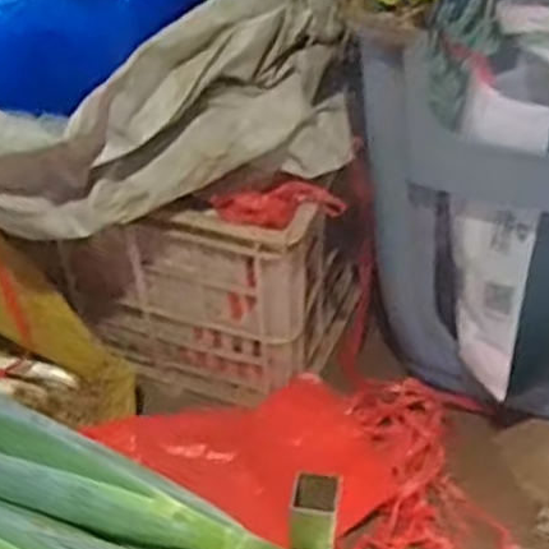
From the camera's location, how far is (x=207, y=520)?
18.69 inches

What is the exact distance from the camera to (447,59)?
2.831 ft

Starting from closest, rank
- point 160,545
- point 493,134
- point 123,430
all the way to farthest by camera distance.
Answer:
point 160,545, point 493,134, point 123,430

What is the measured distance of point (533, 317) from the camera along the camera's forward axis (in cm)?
83.8

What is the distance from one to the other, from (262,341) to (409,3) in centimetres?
39.4

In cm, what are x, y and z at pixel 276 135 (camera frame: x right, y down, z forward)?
(0.1, -12.6, 81.1)

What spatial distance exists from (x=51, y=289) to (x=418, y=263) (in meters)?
0.407

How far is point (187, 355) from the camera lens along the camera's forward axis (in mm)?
1028

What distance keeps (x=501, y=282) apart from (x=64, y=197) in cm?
43.1

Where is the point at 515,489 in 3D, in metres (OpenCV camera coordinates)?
(0.260, 0.234, 0.918)

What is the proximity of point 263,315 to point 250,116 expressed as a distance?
0.721 ft

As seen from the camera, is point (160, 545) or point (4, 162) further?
point (4, 162)

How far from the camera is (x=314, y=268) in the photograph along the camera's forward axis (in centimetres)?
98.5

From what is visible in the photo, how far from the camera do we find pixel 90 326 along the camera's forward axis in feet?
3.363

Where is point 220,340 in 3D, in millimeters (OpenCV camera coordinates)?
(-64, 77, 988)

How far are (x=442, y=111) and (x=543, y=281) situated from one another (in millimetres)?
195

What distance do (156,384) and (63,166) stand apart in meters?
0.377

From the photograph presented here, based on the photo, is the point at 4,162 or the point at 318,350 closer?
the point at 4,162

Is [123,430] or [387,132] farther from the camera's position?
[123,430]

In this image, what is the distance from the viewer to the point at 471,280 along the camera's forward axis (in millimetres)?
867

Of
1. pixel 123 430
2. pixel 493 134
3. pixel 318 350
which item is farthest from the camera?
pixel 318 350

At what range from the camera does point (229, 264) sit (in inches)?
35.49

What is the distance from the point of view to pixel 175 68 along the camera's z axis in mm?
806
